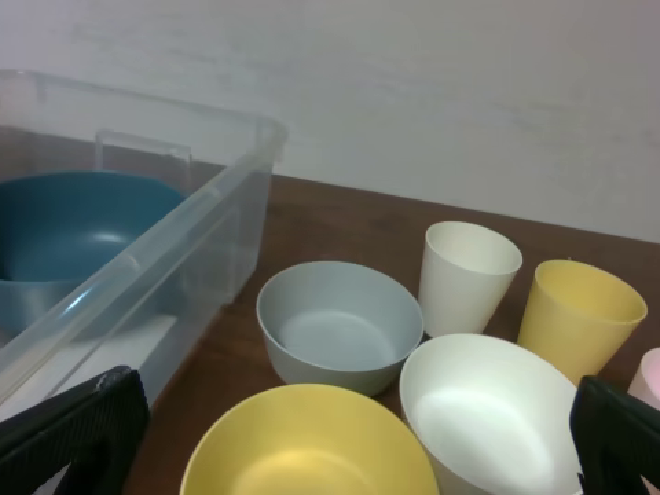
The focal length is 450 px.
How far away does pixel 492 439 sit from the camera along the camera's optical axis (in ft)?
0.958

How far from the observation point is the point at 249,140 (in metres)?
0.392

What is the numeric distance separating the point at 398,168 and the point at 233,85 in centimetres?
23.8

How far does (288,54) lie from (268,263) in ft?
0.890

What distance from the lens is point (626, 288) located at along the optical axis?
319mm

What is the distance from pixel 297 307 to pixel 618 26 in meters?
0.468

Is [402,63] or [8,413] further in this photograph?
[402,63]

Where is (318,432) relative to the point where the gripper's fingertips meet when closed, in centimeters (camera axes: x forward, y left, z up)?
(16.8, 1.1, -7.4)

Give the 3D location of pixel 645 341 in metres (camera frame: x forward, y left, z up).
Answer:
(0.405, -0.299, -0.089)

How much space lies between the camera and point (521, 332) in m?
0.344

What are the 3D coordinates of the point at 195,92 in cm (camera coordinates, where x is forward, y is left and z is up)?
(58.5, 17.3, 20.1)

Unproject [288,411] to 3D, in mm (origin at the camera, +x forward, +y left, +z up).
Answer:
(255, 23, -93)

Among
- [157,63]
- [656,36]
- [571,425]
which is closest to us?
[571,425]

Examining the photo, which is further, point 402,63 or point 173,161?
point 402,63

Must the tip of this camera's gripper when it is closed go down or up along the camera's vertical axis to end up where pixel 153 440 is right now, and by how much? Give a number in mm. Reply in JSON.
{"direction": "down", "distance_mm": 80}

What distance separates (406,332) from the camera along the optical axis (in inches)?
13.35

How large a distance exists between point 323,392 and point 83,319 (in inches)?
5.36

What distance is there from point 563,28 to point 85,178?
515mm

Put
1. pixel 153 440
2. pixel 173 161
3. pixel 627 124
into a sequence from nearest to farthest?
pixel 153 440 → pixel 173 161 → pixel 627 124

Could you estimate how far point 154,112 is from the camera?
1.303ft

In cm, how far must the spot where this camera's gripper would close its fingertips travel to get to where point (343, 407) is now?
16.9

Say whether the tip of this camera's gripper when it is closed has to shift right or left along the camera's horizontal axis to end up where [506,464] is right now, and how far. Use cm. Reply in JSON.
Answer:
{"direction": "right", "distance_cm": 10.8}

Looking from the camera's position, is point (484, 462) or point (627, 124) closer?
point (484, 462)

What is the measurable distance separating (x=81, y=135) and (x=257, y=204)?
19.0cm

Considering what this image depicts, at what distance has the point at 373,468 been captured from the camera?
0.828 ft

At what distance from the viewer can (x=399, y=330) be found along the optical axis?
1.144 feet

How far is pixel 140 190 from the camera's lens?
39.0cm
